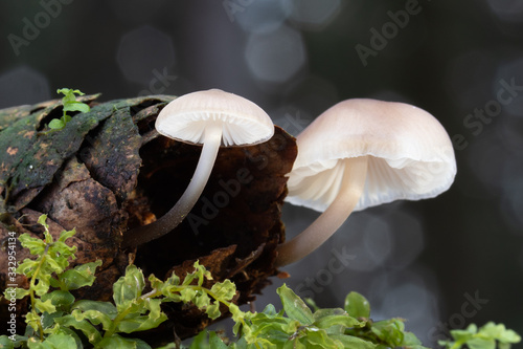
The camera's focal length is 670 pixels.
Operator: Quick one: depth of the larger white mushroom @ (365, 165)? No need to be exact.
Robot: 12 centimetres
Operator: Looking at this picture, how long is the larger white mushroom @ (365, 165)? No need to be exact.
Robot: 3 centimetres
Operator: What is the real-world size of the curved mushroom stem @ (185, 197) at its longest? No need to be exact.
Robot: 2 centimetres
